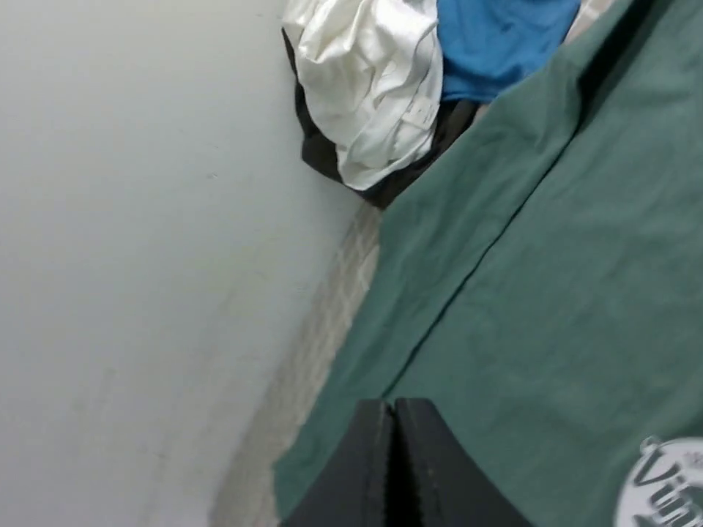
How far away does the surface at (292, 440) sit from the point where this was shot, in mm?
It's 794 millimetres away.
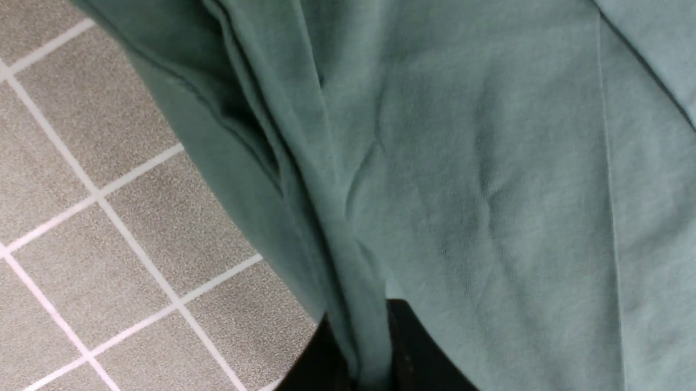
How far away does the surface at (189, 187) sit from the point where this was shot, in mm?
It's 187 millimetres away.
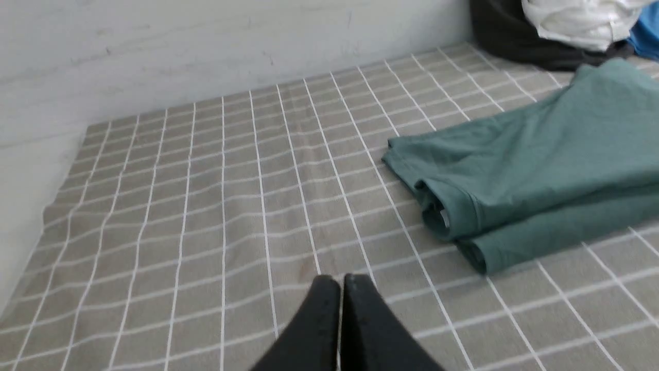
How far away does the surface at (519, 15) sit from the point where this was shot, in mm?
It's 709 millimetres away.
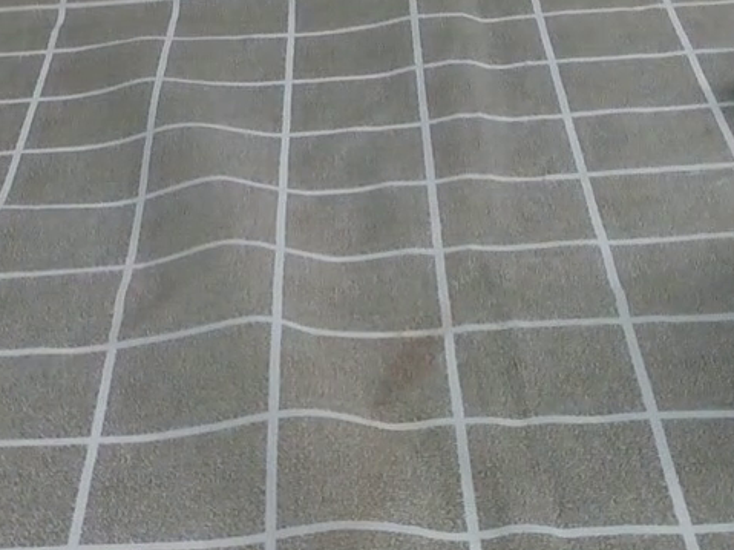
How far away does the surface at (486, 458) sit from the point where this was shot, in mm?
It's 341 millimetres away.
